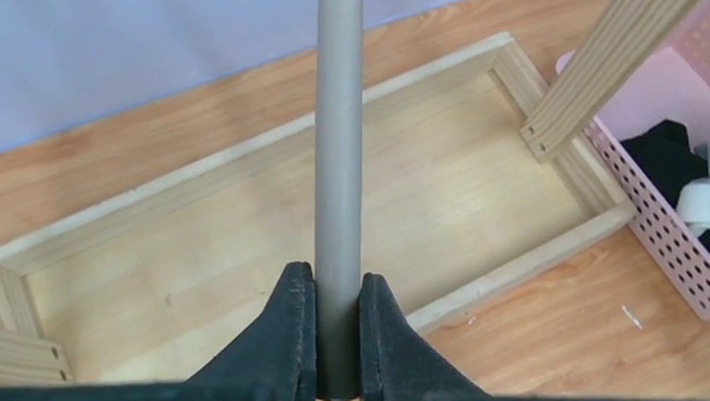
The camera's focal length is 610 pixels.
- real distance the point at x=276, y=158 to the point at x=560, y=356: 0.337 meters.
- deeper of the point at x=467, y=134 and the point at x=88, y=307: The point at x=467, y=134.
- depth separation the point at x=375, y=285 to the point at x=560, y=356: 0.447 meters.
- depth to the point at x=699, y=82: 0.697 meters.
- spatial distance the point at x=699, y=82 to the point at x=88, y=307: 0.698 meters.
